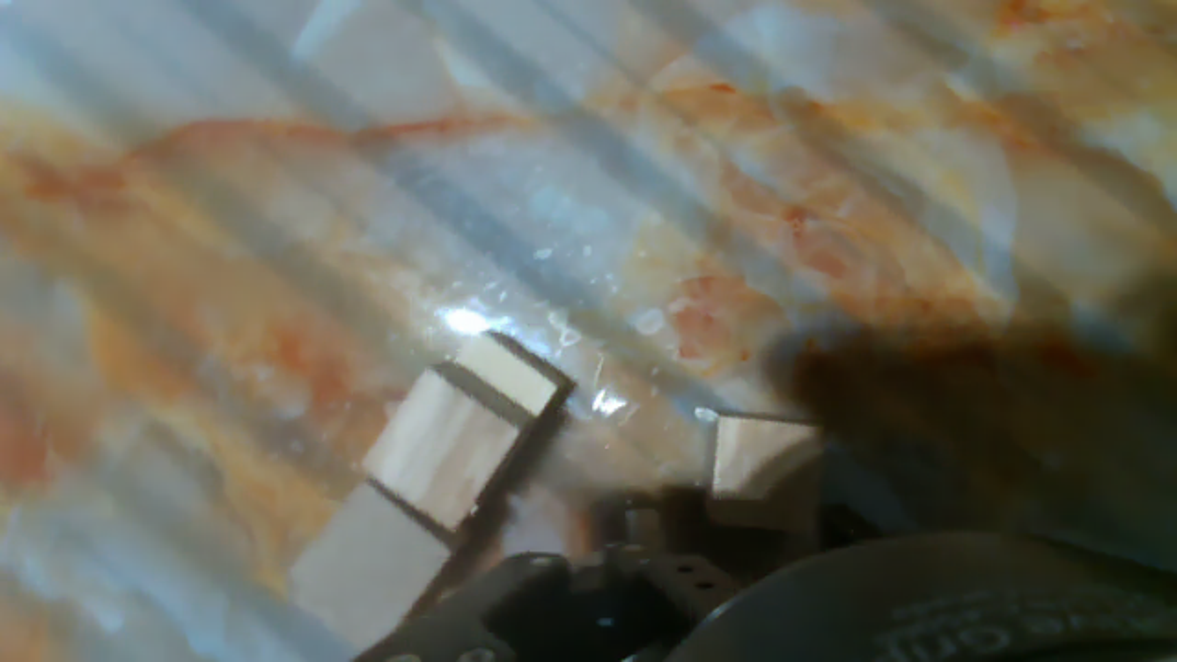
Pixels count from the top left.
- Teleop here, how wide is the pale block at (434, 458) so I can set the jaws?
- 0.029 metres.
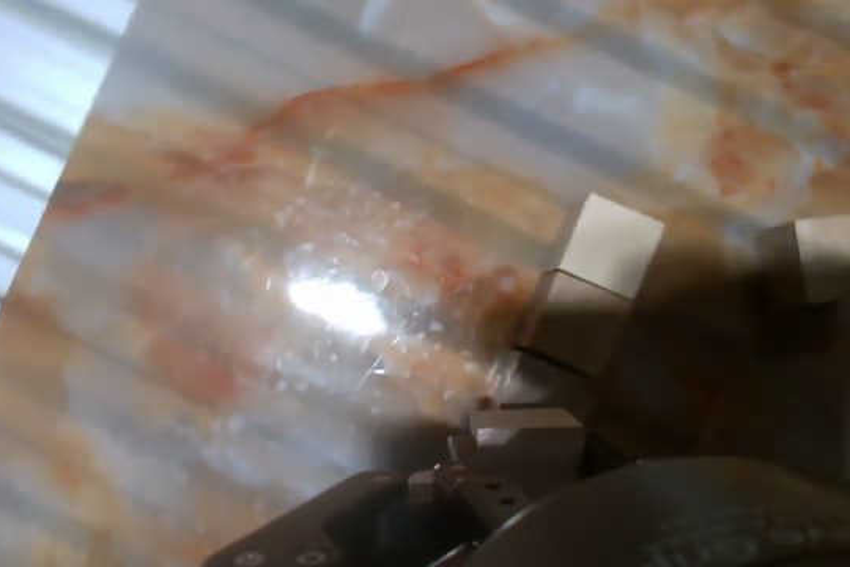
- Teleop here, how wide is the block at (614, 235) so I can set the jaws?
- 0.029 metres.
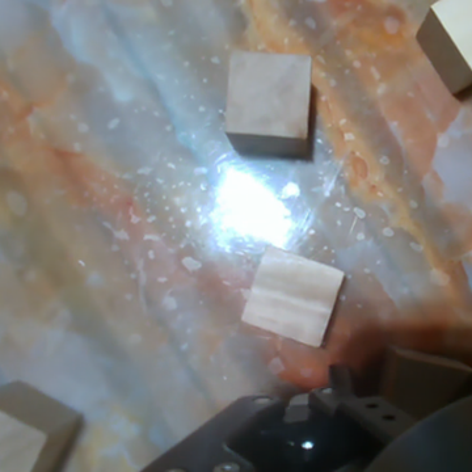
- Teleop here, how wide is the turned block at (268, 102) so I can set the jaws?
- 0.029 metres.
